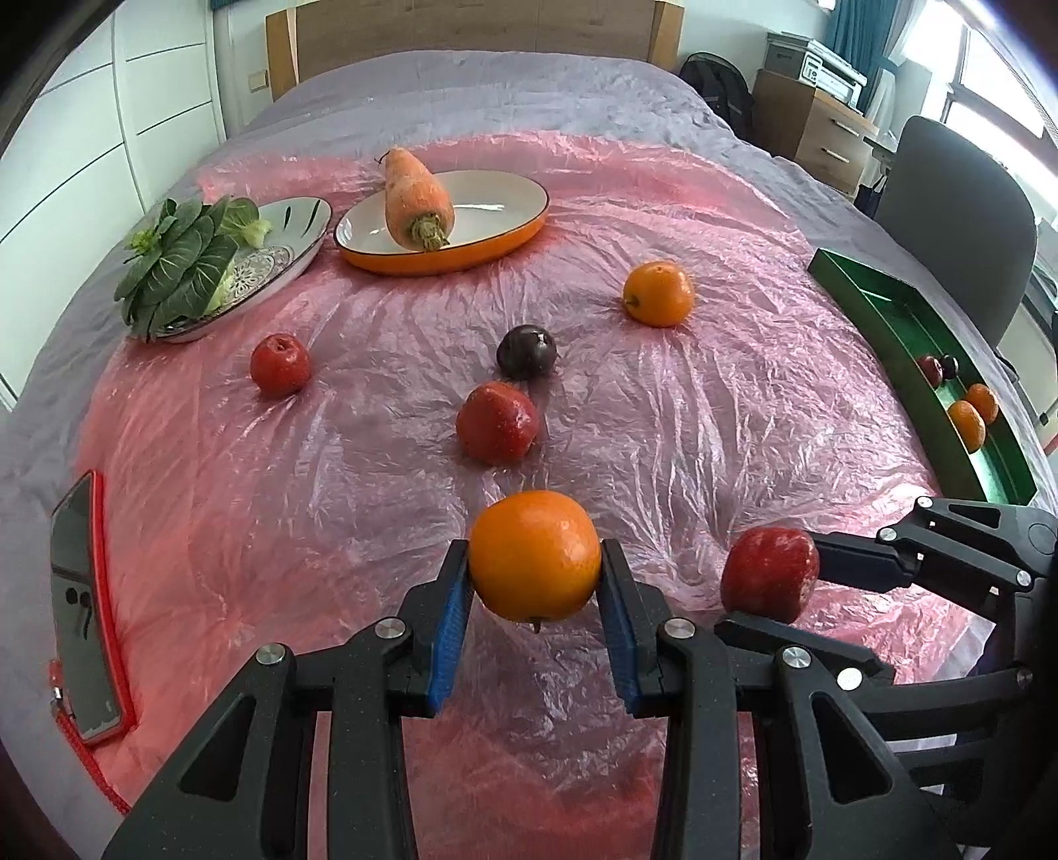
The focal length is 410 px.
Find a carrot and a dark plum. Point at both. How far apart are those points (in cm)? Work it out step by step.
Carrot: at (418, 198), depth ≈ 22.6 cm
Dark plum: at (527, 350), depth ≈ 18.2 cm
Difference across the image ≈ 14.1 cm
Depth difference = 22.6 - 18.2 = 4.4 cm
Total distance = sqrt(difference across the image^2 + depth difference^2) = sqrt(14.1^2 + 4.4^2) = 14.8 cm
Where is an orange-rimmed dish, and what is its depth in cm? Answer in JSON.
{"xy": [503, 244], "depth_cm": 24.3}
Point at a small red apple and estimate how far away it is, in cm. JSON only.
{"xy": [281, 365], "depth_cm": 16.7}
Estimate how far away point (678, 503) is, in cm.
15.6
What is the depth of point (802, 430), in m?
0.18
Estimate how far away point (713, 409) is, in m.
0.18
